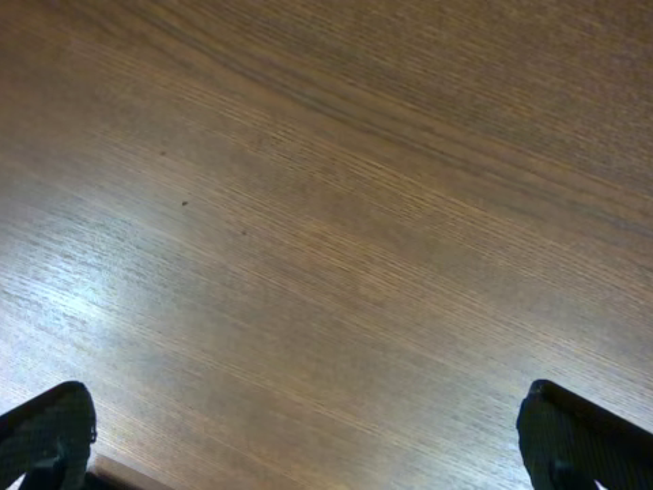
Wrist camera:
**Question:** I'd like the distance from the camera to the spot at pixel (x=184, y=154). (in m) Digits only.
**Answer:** 0.262

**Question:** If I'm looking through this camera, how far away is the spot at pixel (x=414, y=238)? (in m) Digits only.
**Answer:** 0.256

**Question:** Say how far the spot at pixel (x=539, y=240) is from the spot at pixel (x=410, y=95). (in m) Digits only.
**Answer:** 0.106

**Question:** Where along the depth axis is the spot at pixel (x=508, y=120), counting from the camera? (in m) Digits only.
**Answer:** 0.232

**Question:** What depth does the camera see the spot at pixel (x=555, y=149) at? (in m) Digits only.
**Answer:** 0.232

